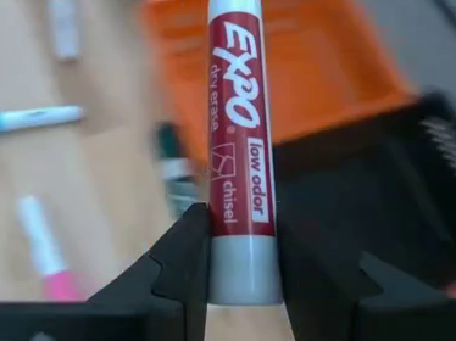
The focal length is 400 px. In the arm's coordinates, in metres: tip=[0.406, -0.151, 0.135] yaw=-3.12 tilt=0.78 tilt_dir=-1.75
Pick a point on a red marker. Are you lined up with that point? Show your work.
Red marker: pixel (239, 111)
Where the gripper would land if lowered straight down: (241, 215)
Offset right in the picture ≈ -0.004 m
Offset up in the picture ≈ 0.024 m
Picture right, in the arm's axes = (cos(yaw), sin(yaw)) = (cos(-3.12), sin(-3.12)) = (-1.000, -0.022)
Picture up, in the arm's axes = (-sin(yaw), cos(yaw)) = (0.022, -1.000)
Move = offset right × picture right + offset up × picture up = -0.004 × (-1.000, -0.022) + 0.024 × (0.022, -1.000) = (0.005, -0.024) m
New position = tip + move = (0.406, -0.151) + (0.005, -0.024) = (0.411, -0.175) m
Length of the move = √(0.005² + (-0.024)²) = 0.025 m
Lined up (within 0.02 m)? 0.025 ≥ 0.02, so no
